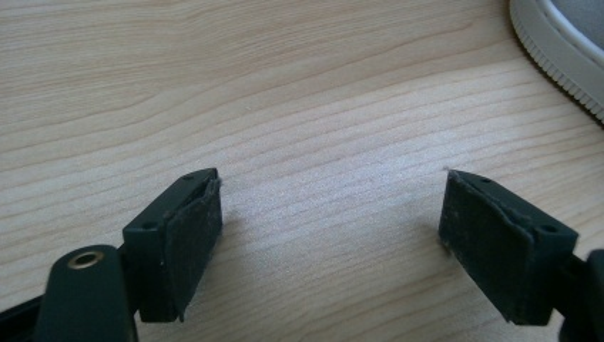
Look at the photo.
The depth at point (94, 224) is 4.1 inches.
Point (221, 208) and point (146, 317) sit about 1.7 inches from each other.
From the lens, point (146, 317) is about 2.7 inches away.
Measured from the camera, point (358, 193) is 4.4 inches away.
The picture puts point (188, 294) at a depth of 2.9 inches.
Point (94, 224) and point (33, 64) sit about 3.7 inches from each other.
From point (579, 116) to point (358, 193) it is 4.0 inches.
From the viewpoint of this photo, point (33, 64) is 5.6 inches away.
